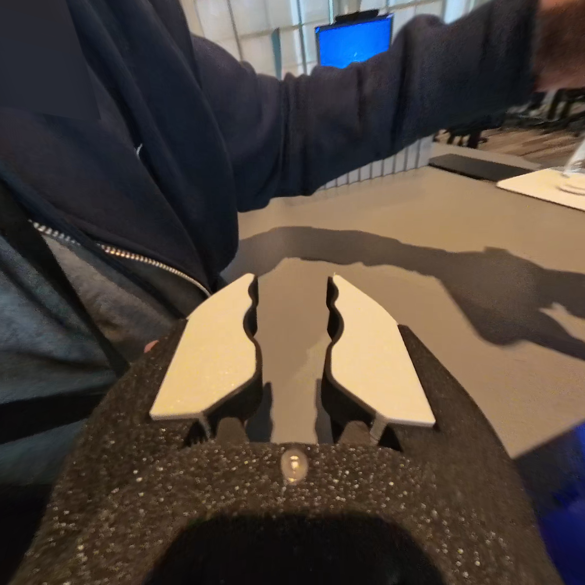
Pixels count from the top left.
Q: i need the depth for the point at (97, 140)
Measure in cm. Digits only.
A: 15.7
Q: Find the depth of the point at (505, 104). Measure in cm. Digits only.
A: 23.3
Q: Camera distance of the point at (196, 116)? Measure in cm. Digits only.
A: 19.3
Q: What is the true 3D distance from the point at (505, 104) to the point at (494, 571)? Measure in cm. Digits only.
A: 34.1
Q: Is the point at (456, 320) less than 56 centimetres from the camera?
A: yes
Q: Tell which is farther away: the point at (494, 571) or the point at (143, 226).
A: point at (143, 226)
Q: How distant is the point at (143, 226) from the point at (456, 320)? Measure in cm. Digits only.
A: 31.1
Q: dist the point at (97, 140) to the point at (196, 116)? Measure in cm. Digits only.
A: 7.4
